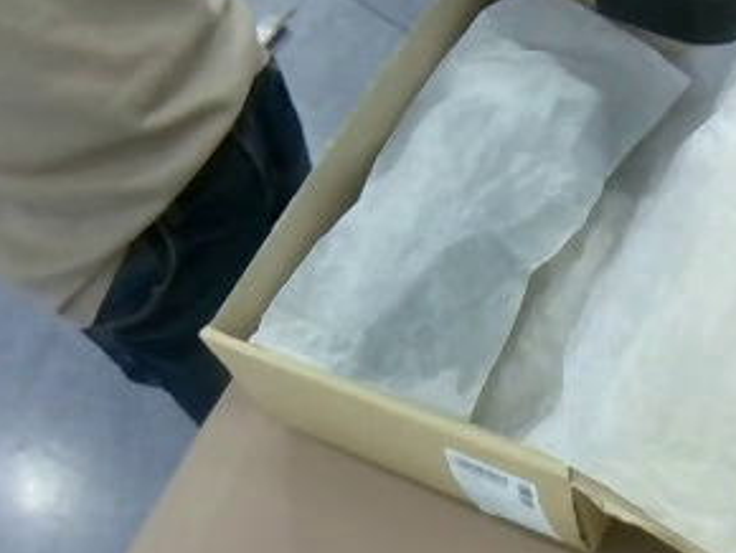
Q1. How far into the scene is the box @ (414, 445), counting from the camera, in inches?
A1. 17.5 in

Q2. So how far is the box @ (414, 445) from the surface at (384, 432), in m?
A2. 0.020 m

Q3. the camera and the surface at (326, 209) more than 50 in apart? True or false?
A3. false

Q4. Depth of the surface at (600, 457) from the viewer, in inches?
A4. 14.7 in

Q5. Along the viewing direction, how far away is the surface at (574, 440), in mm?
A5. 382 mm

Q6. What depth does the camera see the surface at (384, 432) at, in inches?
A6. 18.0 in

